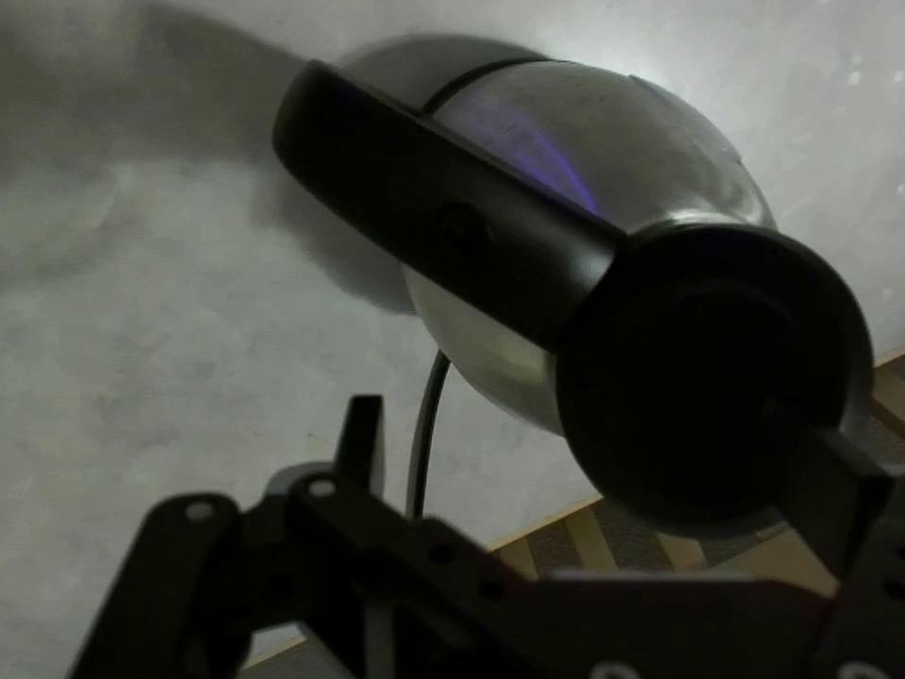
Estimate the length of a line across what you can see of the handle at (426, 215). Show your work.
Physical span ≈ 3.9 cm
Endpoints: (400, 260), (469, 143)
Apparent span = √((469 − 400)² + (260 − 143)²) = 136 px
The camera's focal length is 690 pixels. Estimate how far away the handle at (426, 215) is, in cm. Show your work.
Depth = focal length × physical span ÷ apparent span = 690 × 3.9 ÷ 136 = 19.8 cm
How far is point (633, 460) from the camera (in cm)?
20.4
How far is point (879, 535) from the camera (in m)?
0.096
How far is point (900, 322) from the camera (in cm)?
49.3
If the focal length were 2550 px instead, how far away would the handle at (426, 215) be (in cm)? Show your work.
Depth = focal length × physical span ÷ apparent span = 2550 × 3.9 ÷ 136 = 73.1 cm
